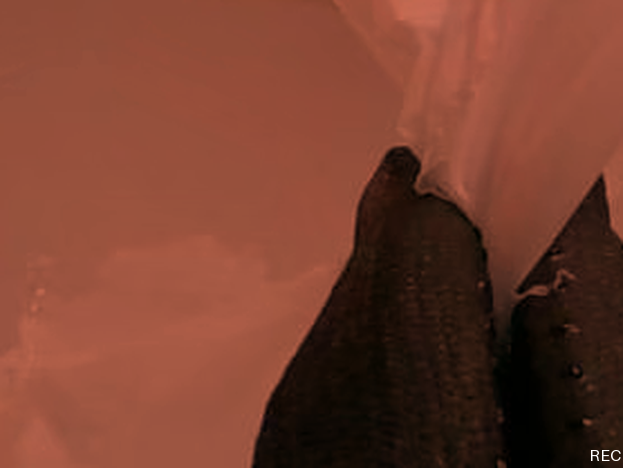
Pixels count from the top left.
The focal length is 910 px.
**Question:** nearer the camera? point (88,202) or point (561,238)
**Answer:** Point (561,238).

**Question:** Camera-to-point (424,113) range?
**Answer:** 8.8 cm.

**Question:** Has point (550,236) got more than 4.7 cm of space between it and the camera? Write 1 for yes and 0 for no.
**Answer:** 1

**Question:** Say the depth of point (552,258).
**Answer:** 6.9 cm.

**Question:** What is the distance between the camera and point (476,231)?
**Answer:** 7.4 cm.

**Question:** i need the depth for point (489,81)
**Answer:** 8.1 cm.

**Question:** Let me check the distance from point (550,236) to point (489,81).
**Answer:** 1.7 cm.

